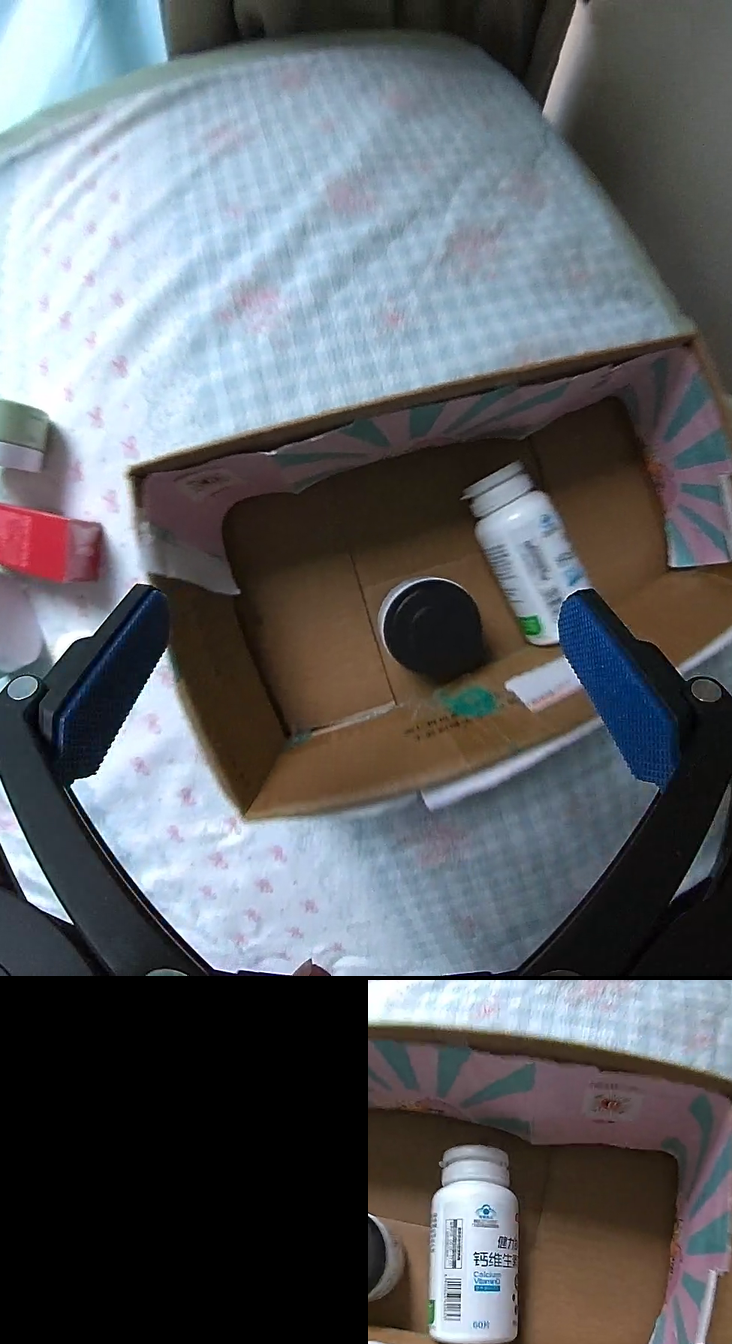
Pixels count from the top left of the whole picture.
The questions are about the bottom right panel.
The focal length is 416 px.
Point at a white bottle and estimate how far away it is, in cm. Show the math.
Location: (475, 1246)
Edge pixels: (429, 1245), (518, 1245)
Span in pixels = 518 - 429 = 89 px
Actual span ≈ 5.1 cm
Depth = focal length * actual span / span in pixels = 416 * 5.1 / 89 = 23.8 cm
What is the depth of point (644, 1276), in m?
0.253
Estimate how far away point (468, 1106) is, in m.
0.256
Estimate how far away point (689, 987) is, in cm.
29.0
